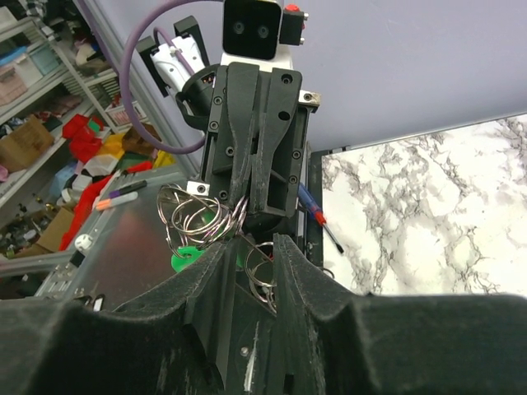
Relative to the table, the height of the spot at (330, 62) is 6.7 in.
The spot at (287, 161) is 11.2 in above the table.
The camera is 16.1 in above the table.
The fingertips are 11.9 in off the table.
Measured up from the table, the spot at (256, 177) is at 12.7 in.
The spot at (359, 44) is 7.4 in above the table.
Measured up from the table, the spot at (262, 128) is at 12.6 in.
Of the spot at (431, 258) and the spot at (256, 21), the spot at (256, 21) is higher.
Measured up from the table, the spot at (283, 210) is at 10.5 in.
